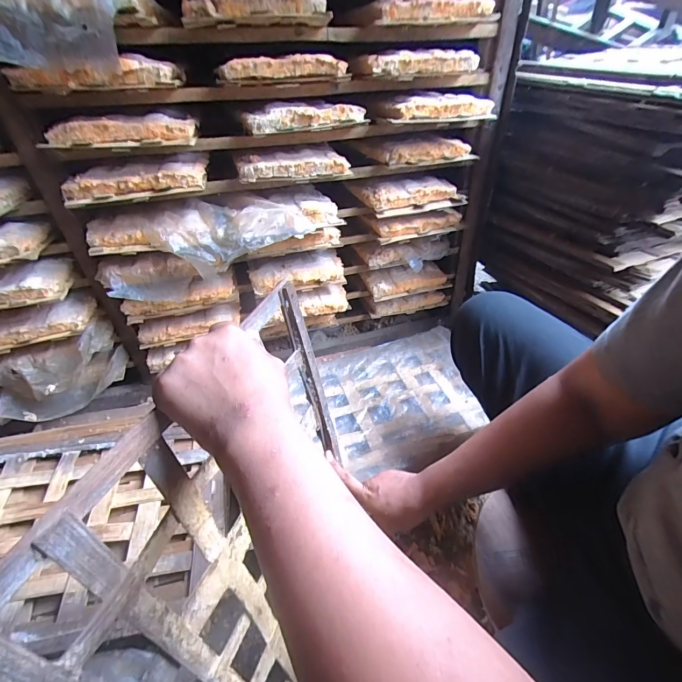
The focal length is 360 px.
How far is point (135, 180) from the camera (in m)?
0.634
